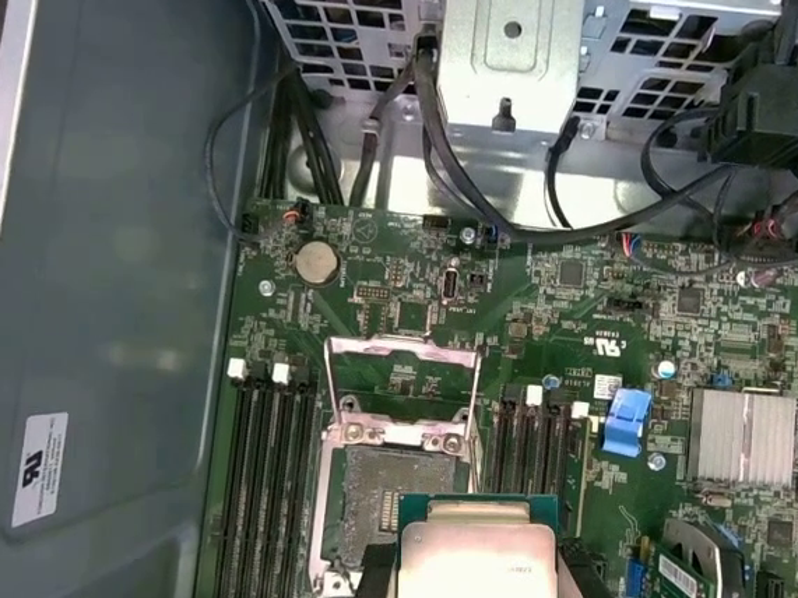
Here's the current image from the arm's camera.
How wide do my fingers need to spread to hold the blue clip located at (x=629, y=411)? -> about 1.8 cm
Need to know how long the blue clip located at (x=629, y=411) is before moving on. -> about 3.1 cm
